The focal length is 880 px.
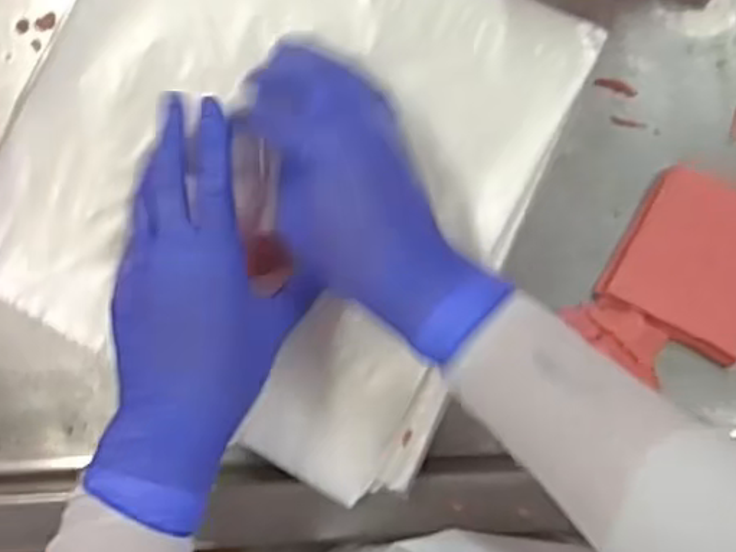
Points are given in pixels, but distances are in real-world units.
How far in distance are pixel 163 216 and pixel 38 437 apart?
0.23m

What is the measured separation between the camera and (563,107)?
19.24 inches

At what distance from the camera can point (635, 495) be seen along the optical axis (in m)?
0.37

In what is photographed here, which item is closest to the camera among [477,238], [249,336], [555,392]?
[555,392]

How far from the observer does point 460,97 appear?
49.6 centimetres

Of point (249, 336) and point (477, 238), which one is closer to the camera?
point (249, 336)

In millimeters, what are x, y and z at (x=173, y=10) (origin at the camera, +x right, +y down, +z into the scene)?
(-115, -156, 501)

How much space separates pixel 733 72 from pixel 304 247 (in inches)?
11.88

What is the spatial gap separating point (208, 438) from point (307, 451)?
0.09 metres

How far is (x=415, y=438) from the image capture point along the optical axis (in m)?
0.50

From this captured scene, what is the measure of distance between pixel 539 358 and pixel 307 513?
21.0 cm

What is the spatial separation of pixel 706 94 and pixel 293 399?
31.2 cm

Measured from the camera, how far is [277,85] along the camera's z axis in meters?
0.44

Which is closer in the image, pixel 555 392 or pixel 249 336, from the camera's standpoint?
pixel 555 392

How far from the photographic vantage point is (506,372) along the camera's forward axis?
0.40 metres

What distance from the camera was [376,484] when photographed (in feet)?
1.65

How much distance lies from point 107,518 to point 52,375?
20.8 centimetres

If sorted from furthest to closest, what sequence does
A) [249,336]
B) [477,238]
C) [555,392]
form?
[477,238]
[249,336]
[555,392]

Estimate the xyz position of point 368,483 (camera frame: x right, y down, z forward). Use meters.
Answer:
(-0.002, 0.112, 0.501)

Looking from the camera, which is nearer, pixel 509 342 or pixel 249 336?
pixel 509 342

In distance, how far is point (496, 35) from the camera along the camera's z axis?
0.50m

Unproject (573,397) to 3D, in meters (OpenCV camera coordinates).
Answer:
(0.084, 0.049, 0.385)

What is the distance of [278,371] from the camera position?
50.7 centimetres
